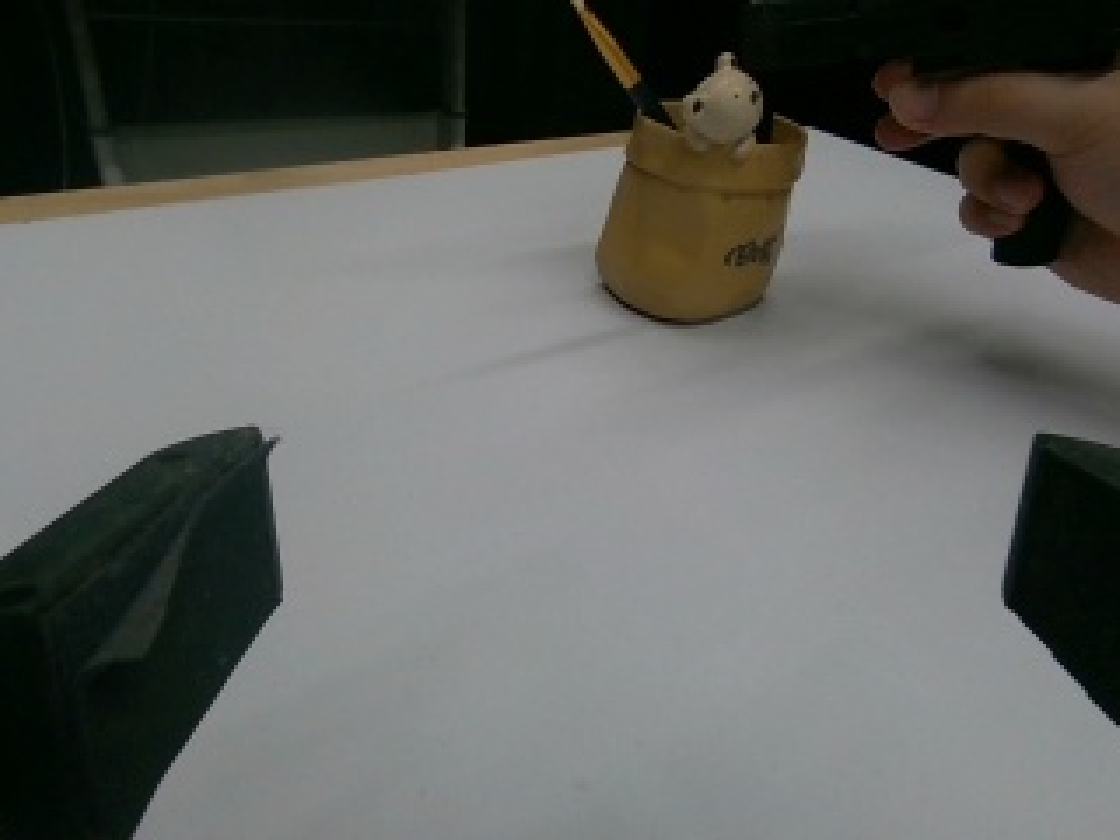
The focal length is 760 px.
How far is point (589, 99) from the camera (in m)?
1.92
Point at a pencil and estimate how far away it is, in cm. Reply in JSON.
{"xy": [607, 43], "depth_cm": 29.2}
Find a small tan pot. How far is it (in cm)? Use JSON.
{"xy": [698, 215], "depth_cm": 30.6}
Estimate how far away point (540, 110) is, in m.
1.91
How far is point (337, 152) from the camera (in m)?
1.70
